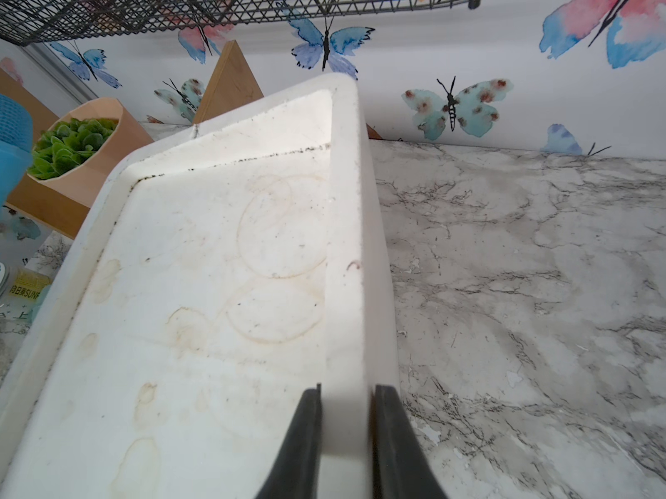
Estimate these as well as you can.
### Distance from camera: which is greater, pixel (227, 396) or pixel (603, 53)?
Pixel (603, 53).

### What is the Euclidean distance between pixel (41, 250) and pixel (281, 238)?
73.4cm.

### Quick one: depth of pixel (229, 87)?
28.1cm.

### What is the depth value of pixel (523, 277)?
34.0cm.

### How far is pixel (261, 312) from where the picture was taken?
13.6cm.

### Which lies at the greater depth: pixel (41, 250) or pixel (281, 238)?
Pixel (41, 250).

